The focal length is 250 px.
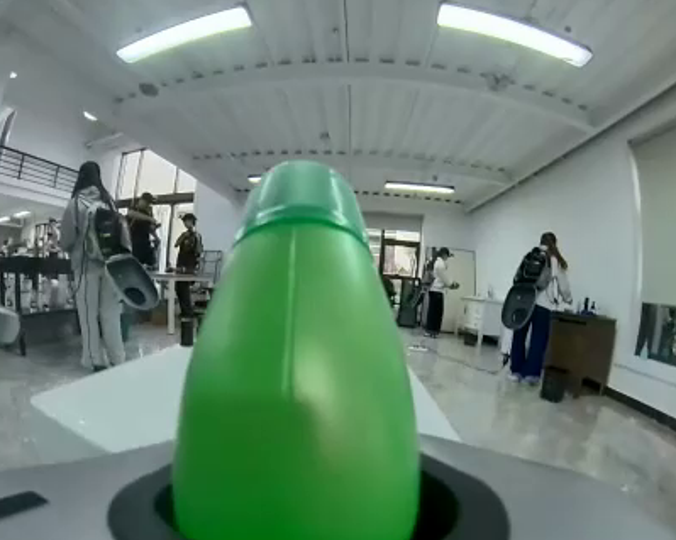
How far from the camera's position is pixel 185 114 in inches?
114.19

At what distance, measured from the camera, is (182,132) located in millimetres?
3396

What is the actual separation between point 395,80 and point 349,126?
49.80 inches

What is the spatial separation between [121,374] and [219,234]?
611.7cm

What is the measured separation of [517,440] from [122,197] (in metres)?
10.229

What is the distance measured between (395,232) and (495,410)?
427.9 cm

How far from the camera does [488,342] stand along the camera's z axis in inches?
167.54

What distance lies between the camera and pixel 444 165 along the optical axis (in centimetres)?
407.7

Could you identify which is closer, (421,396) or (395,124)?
(421,396)

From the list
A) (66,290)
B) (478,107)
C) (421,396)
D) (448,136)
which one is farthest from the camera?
(448,136)

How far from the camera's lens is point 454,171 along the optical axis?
4067 mm

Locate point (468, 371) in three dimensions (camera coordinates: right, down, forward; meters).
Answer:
(1.475, 1.088, 2.601)

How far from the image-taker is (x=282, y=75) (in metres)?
2.237

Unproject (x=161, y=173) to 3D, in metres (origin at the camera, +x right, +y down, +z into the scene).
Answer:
(-5.134, -3.042, 6.454)

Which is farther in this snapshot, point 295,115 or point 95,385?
point 295,115

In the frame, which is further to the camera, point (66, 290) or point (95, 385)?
point (66, 290)

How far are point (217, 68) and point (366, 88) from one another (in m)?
1.603

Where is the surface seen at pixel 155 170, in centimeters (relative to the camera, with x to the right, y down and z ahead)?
(-542.4, -321.3, 647.6)

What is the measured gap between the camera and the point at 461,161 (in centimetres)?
396.8

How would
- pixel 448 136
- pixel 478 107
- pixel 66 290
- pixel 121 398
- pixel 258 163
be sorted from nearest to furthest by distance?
1. pixel 121 398
2. pixel 66 290
3. pixel 478 107
4. pixel 448 136
5. pixel 258 163

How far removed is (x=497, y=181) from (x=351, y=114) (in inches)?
104.62

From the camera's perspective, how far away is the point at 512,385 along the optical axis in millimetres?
2199

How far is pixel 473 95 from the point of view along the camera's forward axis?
7.162 feet
